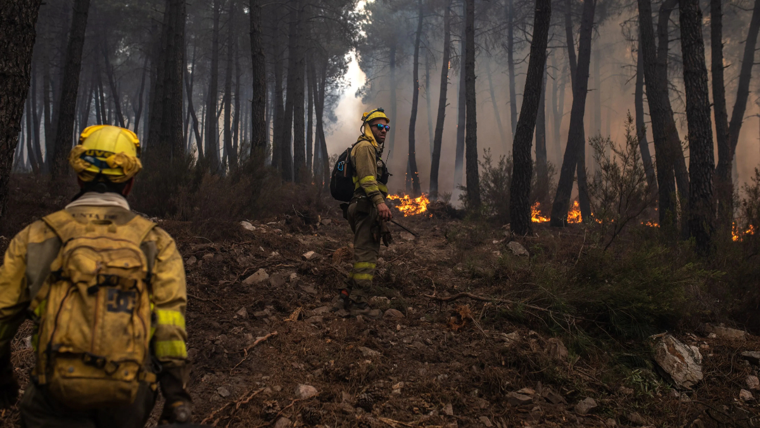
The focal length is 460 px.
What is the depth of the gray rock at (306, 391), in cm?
323.2
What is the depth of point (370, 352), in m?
3.885
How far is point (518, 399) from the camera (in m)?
3.287
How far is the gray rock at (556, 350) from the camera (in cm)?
390.4
